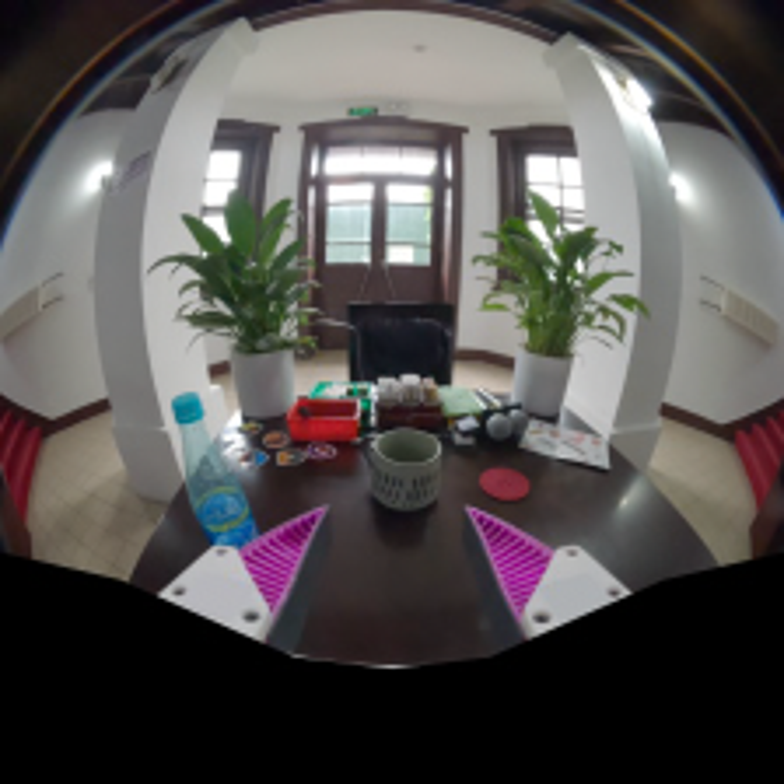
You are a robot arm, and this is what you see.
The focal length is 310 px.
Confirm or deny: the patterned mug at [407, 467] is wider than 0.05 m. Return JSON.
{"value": true}
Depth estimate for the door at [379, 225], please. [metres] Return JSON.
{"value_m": 3.253}
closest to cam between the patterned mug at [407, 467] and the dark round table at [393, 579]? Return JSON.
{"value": "dark round table"}
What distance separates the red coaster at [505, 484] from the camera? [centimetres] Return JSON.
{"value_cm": 47.5}
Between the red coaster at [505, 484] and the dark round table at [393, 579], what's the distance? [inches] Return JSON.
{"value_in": 10.2}
